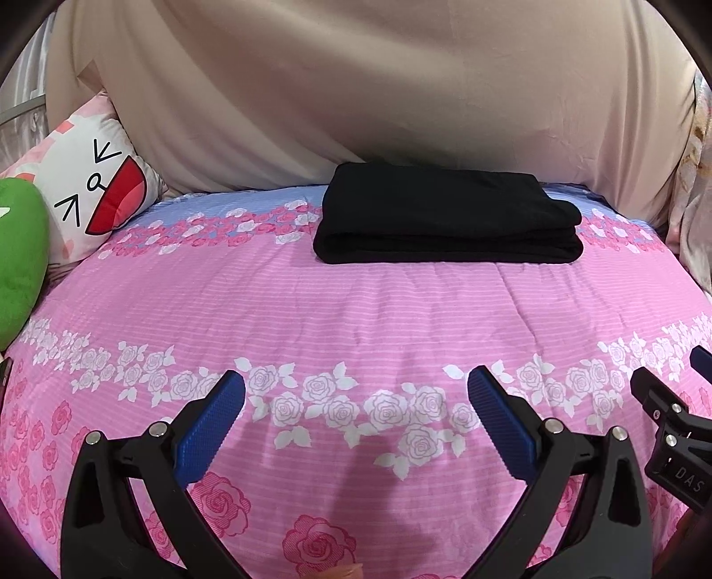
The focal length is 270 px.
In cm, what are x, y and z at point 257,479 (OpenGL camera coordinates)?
(-5.1, -9.9, -11.4)

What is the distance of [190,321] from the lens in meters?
0.212

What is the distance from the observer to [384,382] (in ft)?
0.536

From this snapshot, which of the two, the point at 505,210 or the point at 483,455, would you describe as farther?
the point at 505,210

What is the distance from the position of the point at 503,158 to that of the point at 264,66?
0.389 meters

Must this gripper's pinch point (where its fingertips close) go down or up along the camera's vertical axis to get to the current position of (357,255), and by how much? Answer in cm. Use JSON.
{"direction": "up", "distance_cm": 6.9}

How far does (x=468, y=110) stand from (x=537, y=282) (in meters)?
0.247

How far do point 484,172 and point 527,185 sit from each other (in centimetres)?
6.8

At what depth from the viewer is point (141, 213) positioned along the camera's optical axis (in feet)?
1.600

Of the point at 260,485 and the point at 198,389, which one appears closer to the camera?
the point at 260,485

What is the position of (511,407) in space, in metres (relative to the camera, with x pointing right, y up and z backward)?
(0.053, -0.039, -0.076)

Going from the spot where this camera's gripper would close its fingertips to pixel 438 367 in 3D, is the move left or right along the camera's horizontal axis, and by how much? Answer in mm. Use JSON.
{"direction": "right", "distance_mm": 55}

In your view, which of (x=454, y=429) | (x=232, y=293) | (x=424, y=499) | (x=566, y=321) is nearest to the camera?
(x=424, y=499)

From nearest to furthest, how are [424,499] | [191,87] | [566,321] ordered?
[424,499]
[566,321]
[191,87]

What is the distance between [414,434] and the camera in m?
0.135

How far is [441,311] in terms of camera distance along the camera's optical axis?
0.210m

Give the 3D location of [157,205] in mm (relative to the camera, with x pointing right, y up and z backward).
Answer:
(-455, 197, -495)

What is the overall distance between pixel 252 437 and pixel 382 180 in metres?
0.305

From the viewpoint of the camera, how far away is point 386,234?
25.0cm

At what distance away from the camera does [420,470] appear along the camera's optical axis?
11.8 centimetres

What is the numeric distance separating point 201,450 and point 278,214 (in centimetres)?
35.9

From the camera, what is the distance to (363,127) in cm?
34.8

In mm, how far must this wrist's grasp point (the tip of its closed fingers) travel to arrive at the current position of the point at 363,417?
40

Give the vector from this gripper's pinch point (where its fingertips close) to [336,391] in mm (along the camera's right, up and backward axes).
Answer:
(-11, -27, -30)

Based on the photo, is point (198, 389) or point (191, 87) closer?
point (198, 389)

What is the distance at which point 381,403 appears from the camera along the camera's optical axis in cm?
15.2

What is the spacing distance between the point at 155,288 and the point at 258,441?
0.230 meters
